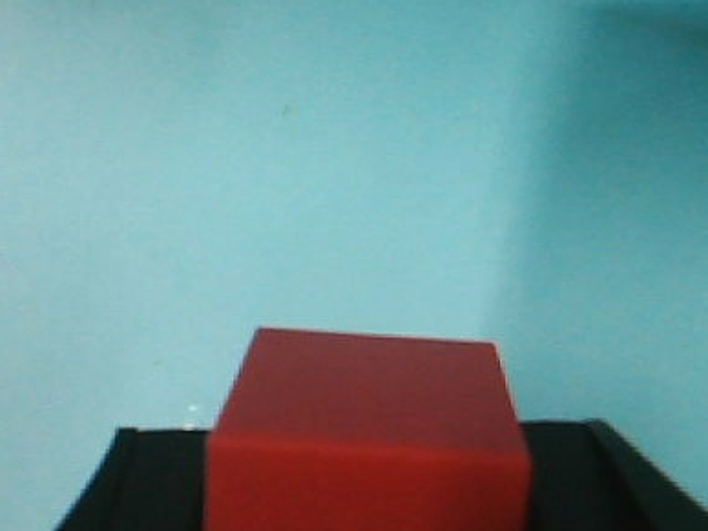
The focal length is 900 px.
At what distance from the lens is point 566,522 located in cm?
9.2

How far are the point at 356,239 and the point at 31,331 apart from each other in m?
0.079

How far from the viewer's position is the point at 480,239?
213 mm

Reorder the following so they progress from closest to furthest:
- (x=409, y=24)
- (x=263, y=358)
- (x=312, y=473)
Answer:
(x=312, y=473), (x=263, y=358), (x=409, y=24)

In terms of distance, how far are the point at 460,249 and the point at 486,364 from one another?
0.342 ft

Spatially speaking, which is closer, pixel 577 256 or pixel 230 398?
pixel 230 398

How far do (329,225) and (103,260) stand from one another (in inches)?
2.12

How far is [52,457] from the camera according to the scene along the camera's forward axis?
214 millimetres

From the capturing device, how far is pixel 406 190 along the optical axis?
212 millimetres

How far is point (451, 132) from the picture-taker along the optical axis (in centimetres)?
21.1

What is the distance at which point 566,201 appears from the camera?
8.38 inches

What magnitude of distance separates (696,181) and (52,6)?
6.13 inches

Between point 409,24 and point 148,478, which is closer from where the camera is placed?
point 148,478

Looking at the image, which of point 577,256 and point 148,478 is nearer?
point 148,478

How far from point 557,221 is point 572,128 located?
22 mm

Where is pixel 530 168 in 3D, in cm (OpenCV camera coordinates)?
(4.2, -2.3, 21.2)

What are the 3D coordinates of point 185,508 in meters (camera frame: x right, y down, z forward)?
(-0.017, 0.024, 0.091)

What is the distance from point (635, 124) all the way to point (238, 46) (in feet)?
0.312

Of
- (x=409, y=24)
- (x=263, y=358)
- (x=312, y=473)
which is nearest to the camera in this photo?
(x=312, y=473)

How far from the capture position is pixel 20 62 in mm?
209

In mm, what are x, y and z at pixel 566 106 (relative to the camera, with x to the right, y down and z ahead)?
(50, -38, 211)

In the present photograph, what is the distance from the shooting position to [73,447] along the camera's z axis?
0.214m

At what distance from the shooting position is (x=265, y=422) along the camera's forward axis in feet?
0.300
